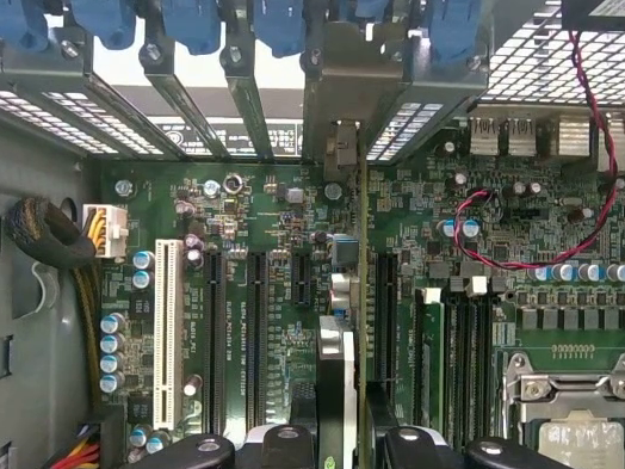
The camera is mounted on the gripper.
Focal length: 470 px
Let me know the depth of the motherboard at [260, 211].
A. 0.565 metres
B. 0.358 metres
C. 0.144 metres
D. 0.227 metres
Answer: D
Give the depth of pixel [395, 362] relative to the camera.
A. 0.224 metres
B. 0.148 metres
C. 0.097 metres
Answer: A
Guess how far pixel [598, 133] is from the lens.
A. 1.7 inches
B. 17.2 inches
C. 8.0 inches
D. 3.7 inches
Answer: C
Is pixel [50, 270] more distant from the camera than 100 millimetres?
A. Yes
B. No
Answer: A
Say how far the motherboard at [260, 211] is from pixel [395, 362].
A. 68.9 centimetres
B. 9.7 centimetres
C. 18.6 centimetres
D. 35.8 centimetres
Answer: B
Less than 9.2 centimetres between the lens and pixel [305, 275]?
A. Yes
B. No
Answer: B
